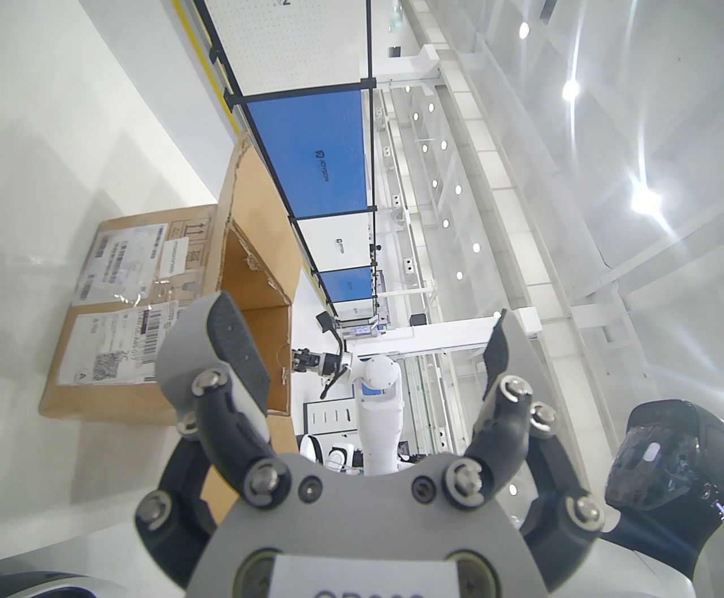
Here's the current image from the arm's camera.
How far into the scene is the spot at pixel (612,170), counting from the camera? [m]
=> 3.741 metres
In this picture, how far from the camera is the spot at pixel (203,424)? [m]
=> 0.070 metres
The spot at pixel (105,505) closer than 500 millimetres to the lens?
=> yes
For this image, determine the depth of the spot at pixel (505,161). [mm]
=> 5274 millimetres
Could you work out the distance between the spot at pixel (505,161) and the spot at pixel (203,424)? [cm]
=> 650.2 centimetres
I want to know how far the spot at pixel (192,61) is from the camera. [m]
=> 1.618 metres
